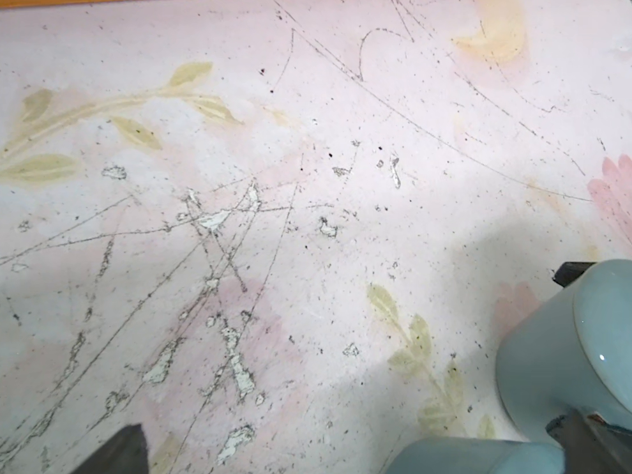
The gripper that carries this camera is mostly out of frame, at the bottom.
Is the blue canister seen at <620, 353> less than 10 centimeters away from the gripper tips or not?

Nope.

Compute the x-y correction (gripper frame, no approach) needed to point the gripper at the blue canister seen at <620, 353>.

Right: 11.9 centimeters, down: 5.6 centimeters.

